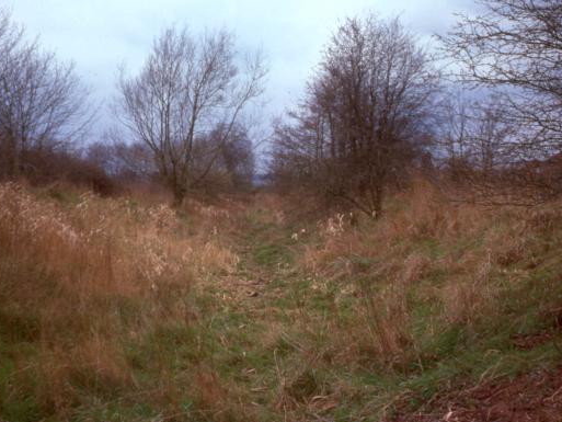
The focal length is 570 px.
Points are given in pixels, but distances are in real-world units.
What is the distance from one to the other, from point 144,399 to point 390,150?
10618 mm

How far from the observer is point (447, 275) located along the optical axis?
727 cm

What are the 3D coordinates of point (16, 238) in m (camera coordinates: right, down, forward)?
(-3.09, 0.32, 6.69)

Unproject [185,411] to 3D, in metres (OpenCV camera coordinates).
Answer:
(-0.68, 1.43, 4.07)

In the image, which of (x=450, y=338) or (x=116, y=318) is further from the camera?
(x=116, y=318)

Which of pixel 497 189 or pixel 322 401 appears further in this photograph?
pixel 497 189

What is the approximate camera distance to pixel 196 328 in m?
6.12

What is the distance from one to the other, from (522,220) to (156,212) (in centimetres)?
942

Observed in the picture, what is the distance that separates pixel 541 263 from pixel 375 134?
8201mm

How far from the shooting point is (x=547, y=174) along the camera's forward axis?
191 inches

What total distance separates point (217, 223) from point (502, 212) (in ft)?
37.5

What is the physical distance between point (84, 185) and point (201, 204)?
195 inches

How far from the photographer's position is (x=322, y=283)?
27.0ft

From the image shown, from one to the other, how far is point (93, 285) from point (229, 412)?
3141mm

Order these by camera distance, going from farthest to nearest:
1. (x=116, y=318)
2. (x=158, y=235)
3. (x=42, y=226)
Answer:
(x=158, y=235) > (x=42, y=226) > (x=116, y=318)

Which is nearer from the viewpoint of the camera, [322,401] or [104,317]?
[322,401]

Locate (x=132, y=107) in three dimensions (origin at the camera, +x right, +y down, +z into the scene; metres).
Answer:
(-5.62, -3.88, 21.56)

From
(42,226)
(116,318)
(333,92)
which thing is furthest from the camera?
(333,92)

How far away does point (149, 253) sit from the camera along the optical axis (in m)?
8.71

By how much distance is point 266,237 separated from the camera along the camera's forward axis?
52.3 ft

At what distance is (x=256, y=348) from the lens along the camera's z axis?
572 centimetres

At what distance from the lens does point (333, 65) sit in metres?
15.0

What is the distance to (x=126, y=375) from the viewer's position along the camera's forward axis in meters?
4.68
